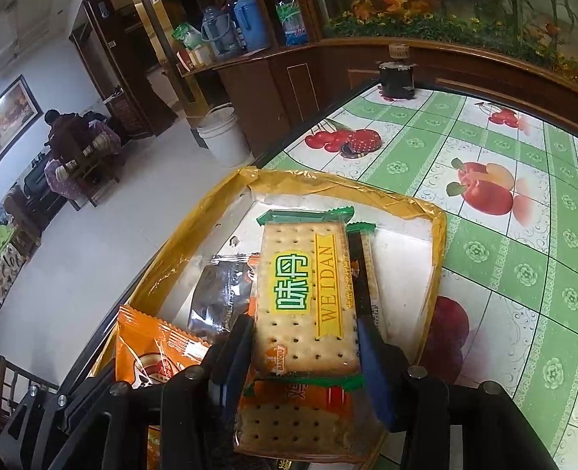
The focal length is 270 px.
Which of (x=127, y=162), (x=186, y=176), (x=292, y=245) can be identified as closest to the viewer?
(x=292, y=245)

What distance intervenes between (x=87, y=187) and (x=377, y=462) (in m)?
3.36

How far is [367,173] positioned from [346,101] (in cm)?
18.9

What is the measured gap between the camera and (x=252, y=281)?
183mm

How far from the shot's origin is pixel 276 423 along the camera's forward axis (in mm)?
101

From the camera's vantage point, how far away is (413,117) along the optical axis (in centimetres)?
32.2

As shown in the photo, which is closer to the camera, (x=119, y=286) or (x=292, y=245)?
(x=292, y=245)

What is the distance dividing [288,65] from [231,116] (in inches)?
24.56

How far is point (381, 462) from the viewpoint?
104 mm

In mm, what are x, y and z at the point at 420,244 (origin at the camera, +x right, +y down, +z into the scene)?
(101, 6, 186)

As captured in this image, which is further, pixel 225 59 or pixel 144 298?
pixel 225 59

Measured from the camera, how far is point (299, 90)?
1220 millimetres

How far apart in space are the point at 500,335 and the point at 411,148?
0.22 metres

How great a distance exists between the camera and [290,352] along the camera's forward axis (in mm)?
105

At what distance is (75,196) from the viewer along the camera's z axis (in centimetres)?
238.8

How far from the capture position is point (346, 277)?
0.413 ft

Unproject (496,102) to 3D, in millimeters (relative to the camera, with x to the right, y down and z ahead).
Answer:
(340, -230, 301)

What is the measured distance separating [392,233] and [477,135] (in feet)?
0.71

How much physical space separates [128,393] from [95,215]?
9.629 feet

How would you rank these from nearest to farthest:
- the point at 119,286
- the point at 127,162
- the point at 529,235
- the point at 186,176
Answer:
the point at 529,235 → the point at 119,286 → the point at 186,176 → the point at 127,162

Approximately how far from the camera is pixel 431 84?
0.38 metres

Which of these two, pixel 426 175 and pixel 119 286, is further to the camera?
pixel 119 286

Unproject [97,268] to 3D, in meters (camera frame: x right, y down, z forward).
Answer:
(-1.477, 0.226, 1.643)
